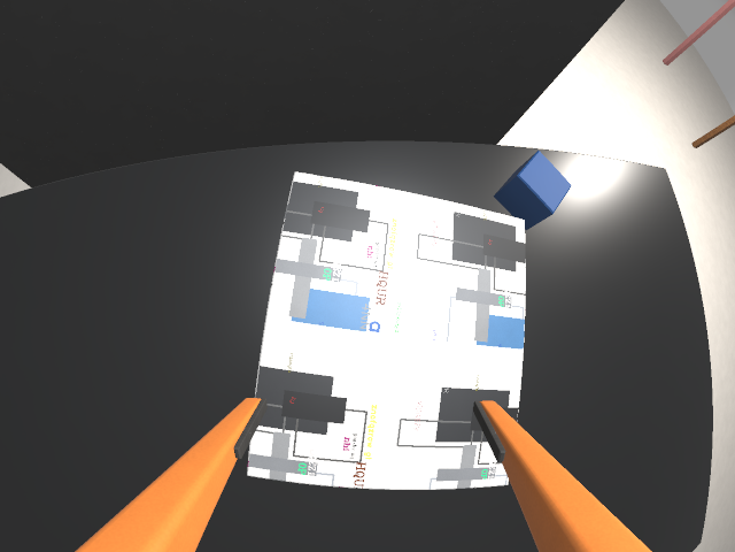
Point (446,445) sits 0.205m from the camera.
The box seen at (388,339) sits 0.214m from the camera.
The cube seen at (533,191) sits 0.292m from the camera.
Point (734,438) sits 1.148m from the camera.
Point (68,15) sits 0.303m from the camera.
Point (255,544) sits 0.228m from the camera.
